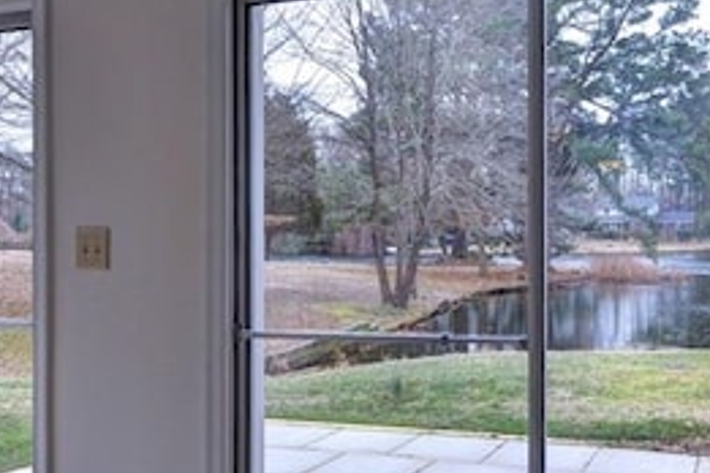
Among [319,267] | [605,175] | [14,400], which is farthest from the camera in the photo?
[14,400]

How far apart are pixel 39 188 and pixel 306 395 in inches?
42.2

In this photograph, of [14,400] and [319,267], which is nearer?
[319,267]

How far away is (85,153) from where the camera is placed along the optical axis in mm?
2795

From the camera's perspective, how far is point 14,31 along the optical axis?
303 centimetres

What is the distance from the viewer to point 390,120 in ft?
8.05

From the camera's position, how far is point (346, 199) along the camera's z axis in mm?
2508

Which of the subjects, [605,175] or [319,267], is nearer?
[605,175]

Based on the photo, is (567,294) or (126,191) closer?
(567,294)

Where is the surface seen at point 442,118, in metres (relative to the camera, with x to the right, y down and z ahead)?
(0.25, -0.32, 2.39)

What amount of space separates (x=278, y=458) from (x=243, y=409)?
18 centimetres

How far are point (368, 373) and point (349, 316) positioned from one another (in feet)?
0.56

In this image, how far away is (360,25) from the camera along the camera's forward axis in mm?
2511

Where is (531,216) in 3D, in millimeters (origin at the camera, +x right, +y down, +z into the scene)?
(457, -50, 2194)

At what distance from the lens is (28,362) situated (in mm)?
2969

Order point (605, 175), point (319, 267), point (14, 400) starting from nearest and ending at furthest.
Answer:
1. point (605, 175)
2. point (319, 267)
3. point (14, 400)

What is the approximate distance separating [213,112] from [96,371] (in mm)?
871

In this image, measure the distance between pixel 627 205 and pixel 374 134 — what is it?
745 mm

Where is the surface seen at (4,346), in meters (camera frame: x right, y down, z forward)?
(-1.14, 0.37, 3.02)

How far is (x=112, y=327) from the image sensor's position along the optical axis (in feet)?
8.95

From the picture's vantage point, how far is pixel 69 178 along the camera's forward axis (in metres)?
2.82

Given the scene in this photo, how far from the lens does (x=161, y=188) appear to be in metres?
2.67

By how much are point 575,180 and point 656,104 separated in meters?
0.27
